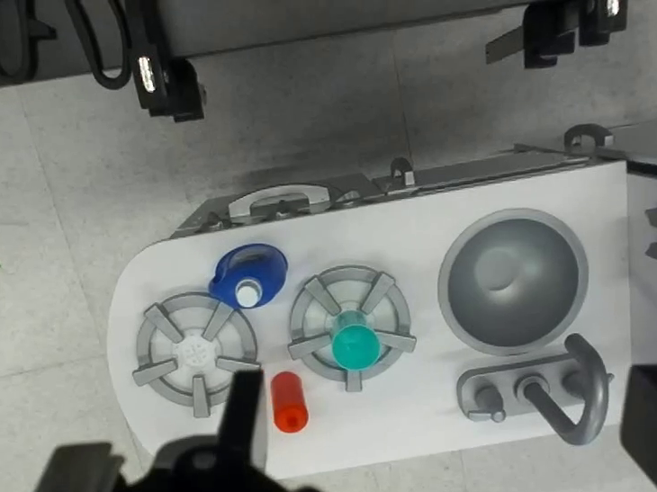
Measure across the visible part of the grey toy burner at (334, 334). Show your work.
Actual size: about 13.2 cm
Opposite edges: (300, 360), (397, 287)
Size in pixels = sqrt((397 - 300)^2 + (360 - 287)^2) = 121 px
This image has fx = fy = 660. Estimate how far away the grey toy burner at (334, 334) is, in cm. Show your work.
Distance from the camera = focal length * actual size / size in pixels = 660 * 13.2 / 121 = 72.0 cm
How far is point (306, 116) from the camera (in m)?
1.09
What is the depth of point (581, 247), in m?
0.71
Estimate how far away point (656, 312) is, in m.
0.68
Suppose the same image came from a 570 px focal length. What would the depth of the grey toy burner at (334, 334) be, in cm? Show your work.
Distance from the camera = focal length * actual size / size in pixels = 570 * 13.2 / 121 = 62.2 cm
